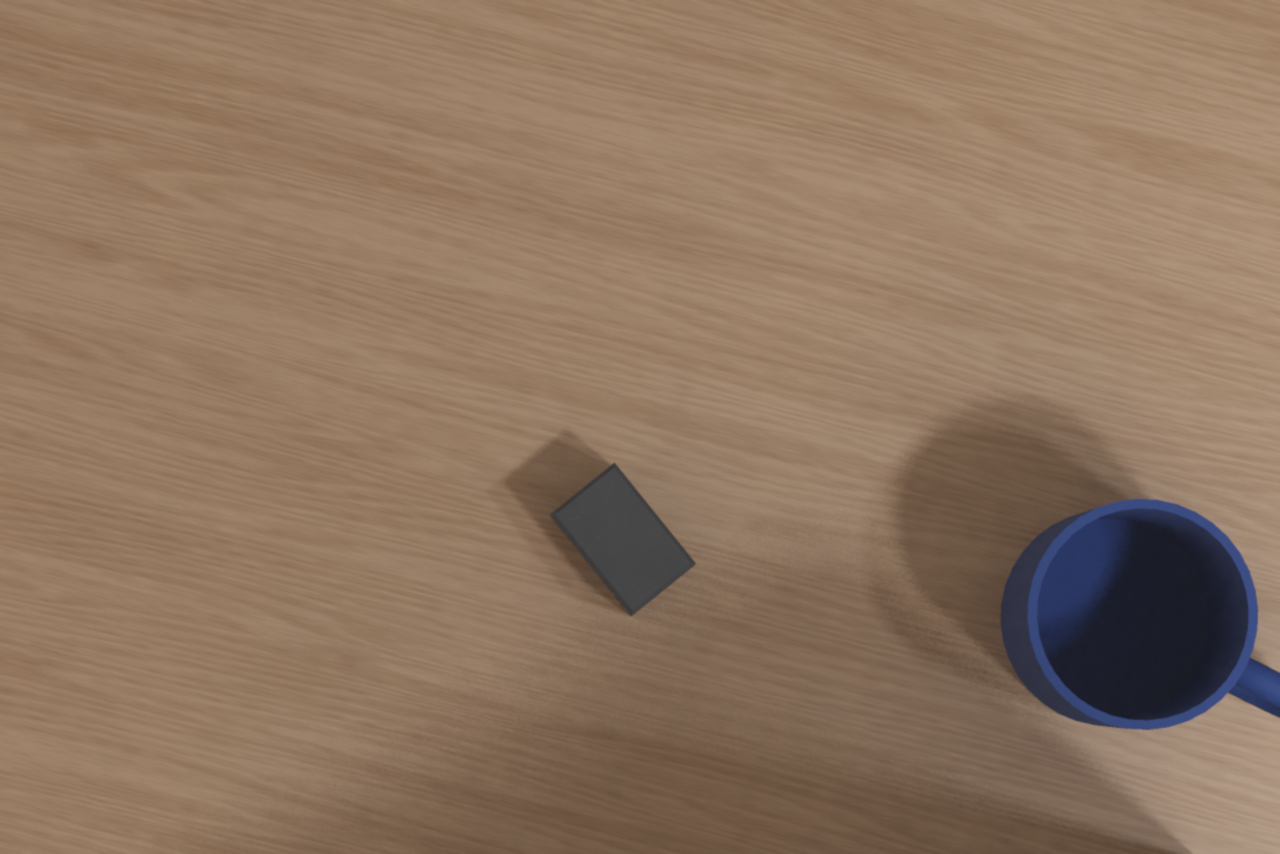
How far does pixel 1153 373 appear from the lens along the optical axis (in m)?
1.411

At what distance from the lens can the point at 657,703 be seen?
4.602 feet

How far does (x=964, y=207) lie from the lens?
1.413m

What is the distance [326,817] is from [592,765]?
90mm

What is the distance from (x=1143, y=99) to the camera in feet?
4.646

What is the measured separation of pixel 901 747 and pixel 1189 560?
115mm

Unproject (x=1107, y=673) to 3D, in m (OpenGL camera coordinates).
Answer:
(0.156, -0.082, -1.401)

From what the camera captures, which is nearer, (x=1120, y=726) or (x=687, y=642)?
(x=1120, y=726)

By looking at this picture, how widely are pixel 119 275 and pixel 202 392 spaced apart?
48 millimetres

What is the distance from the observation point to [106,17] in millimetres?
1414

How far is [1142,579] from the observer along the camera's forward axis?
1403 mm

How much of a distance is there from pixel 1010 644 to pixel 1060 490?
59 millimetres

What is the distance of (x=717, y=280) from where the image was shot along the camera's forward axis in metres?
1.411

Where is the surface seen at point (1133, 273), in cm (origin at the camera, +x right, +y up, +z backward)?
(16.6, 5.2, -141.3)

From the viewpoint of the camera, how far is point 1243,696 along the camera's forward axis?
4.528 feet

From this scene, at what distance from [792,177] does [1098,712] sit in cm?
22.0

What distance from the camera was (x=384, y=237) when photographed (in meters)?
1.411

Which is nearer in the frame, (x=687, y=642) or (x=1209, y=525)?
(x=1209, y=525)

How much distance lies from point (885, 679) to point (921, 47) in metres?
0.213

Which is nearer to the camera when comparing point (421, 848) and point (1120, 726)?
point (1120, 726)

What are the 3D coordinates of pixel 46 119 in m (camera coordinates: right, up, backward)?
(-0.199, 0.103, -1.412)
